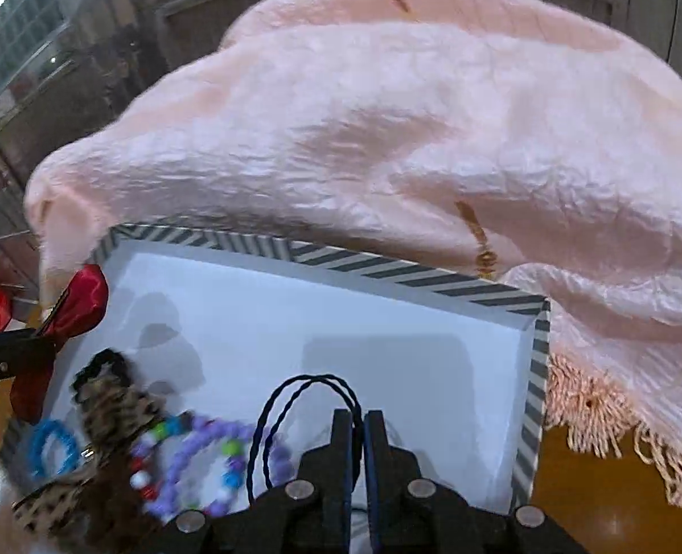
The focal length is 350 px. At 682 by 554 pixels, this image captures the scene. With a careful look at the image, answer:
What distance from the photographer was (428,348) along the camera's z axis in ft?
0.612

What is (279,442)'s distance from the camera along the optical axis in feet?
0.543

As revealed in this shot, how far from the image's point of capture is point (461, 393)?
16.9 centimetres

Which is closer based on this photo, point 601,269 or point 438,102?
point 601,269

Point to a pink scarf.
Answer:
[423, 139]

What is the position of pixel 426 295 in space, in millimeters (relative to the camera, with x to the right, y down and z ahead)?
(48, 10, 194)

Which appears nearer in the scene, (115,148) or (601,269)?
(601,269)

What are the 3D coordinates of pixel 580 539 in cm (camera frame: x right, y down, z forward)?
(12.8, 13.3, 11.1)

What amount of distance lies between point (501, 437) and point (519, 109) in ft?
0.611

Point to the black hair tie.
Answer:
(276, 426)

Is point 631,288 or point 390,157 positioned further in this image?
point 390,157

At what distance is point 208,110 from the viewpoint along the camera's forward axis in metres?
0.194

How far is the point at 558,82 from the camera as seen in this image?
0.160 metres

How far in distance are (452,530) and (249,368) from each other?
0.161 m

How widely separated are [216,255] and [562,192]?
0.717ft

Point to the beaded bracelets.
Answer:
(196, 471)

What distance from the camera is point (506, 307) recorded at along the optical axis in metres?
0.174

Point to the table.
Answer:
[623,538]

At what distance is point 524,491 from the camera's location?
109 millimetres

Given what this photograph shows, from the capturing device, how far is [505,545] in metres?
0.054

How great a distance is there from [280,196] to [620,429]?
23.8cm
